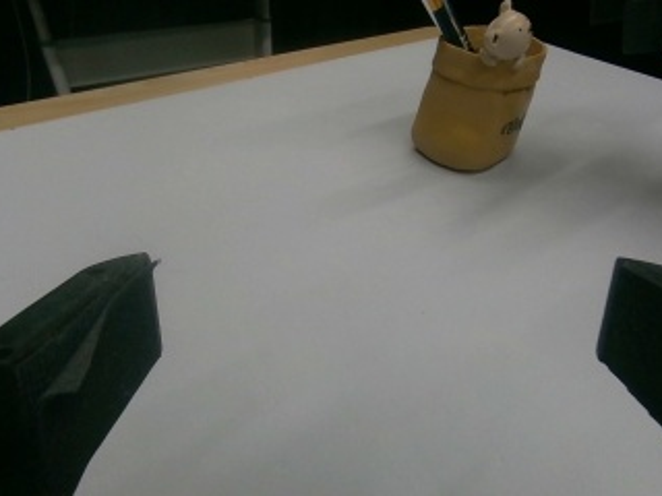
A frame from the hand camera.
1. Tell which is farther away: point x=259, y=46 or point x=170, y=226.
point x=259, y=46
2. Tell me by how much point x=282, y=122 is farther from the camera than point x=48, y=308. A rough figure will do.
30 centimetres
3. What's the camera's distance to point x=106, y=222? A rough figure will do.
26 centimetres
4. I need to know if point x=52, y=135 is closer than 15 centimetres to the camera. (Y/N)
N
5. Tell me how far into the scene point x=44, y=131 sits, measured from the camera. A rough figure will do.
33 centimetres
